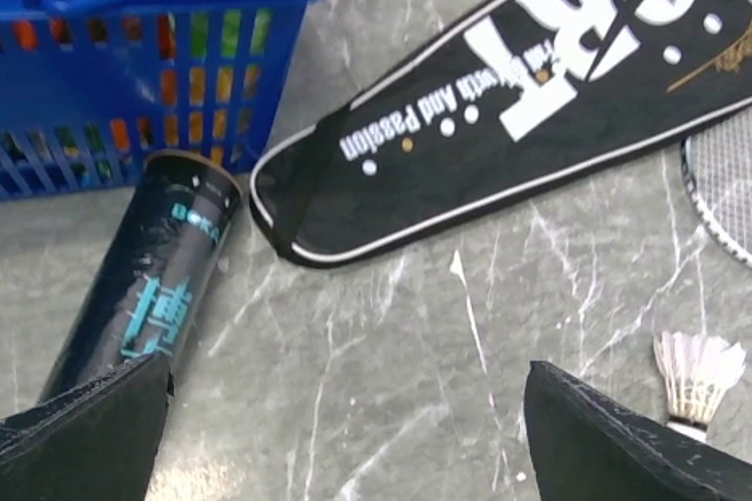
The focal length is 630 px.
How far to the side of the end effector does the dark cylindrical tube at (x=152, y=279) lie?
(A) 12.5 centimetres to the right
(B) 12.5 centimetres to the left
B
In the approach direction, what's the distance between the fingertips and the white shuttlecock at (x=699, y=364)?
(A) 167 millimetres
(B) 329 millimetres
A
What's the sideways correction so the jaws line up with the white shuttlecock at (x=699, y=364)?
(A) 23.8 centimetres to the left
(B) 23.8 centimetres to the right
B
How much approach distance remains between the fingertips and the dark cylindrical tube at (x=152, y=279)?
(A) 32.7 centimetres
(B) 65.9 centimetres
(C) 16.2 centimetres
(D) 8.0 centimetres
C
